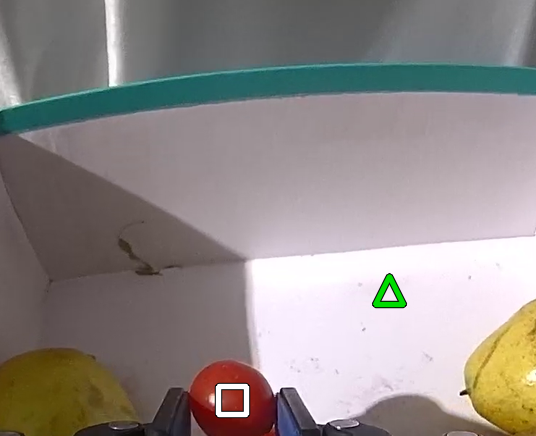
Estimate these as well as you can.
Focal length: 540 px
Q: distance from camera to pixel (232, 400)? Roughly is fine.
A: Relative to the camera, pixel (232, 400) sits at a depth of 13 cm.
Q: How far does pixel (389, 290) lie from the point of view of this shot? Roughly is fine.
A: The camera sees pixel (389, 290) at a depth of 27 cm.
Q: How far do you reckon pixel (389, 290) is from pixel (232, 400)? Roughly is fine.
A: Going straight from pixel (389, 290) to pixel (232, 400) covers 15 cm.
